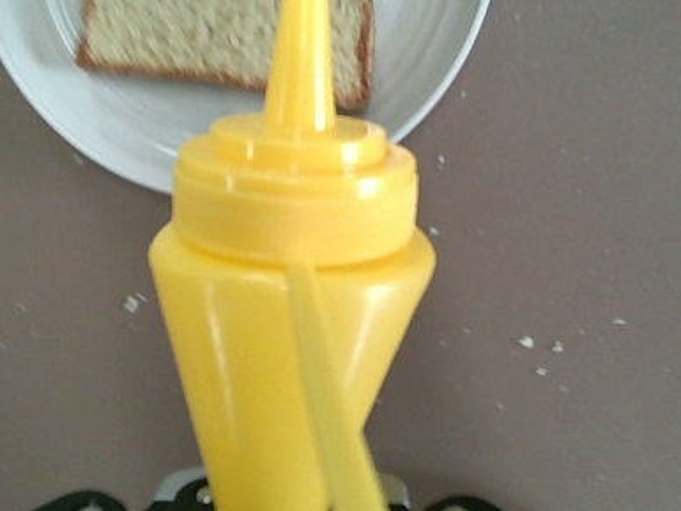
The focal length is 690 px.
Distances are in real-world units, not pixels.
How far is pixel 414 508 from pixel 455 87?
7.33 inches

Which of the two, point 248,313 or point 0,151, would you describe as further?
point 0,151

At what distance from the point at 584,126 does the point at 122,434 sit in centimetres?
24.5

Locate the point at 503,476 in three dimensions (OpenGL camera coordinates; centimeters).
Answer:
(7.1, -9.6, -30.7)

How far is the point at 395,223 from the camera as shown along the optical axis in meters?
0.09

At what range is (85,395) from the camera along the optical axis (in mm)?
321

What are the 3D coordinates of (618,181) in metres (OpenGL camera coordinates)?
(0.111, 0.030, -0.271)

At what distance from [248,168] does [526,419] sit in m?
0.24

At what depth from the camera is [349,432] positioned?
85mm

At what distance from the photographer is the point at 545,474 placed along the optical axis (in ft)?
1.00

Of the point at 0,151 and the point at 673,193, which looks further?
the point at 0,151

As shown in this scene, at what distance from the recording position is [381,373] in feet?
0.32

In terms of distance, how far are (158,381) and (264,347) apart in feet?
0.79

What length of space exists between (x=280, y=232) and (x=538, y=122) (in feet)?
0.68

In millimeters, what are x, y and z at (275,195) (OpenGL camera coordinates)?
(-8, 8, -88)

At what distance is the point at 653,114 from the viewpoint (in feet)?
0.86

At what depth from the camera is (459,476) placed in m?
0.31

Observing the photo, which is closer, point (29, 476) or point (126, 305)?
point (126, 305)

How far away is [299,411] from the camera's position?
0.09m

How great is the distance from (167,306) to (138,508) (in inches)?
10.74

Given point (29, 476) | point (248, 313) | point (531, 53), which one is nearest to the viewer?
point (248, 313)

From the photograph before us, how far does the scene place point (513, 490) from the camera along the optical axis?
30.9 centimetres

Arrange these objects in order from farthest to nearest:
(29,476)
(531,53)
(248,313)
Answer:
(29,476), (531,53), (248,313)
